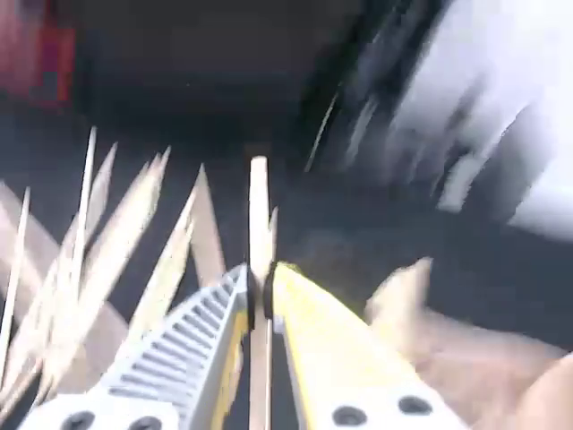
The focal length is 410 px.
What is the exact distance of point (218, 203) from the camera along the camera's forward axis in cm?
41.6

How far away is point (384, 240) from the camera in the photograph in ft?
1.424

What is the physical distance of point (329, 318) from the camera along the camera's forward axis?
0.104 m

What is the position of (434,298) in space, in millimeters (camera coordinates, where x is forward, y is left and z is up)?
(405, -157, -88)

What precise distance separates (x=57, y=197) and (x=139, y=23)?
0.212 meters

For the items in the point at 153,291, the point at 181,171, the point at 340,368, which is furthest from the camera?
the point at 181,171

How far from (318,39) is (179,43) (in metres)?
0.159

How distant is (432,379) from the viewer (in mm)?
352

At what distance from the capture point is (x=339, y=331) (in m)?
0.099

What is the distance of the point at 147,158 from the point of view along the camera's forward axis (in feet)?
1.430

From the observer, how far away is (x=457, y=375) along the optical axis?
35.8 cm

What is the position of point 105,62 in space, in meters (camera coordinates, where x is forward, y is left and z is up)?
(0.492, 0.206, 0.177)

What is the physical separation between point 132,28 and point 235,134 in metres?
0.162

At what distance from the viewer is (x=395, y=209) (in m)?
0.467

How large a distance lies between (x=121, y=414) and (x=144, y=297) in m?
0.287

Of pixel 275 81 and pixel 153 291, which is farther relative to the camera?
pixel 275 81

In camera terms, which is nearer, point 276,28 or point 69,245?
point 69,245
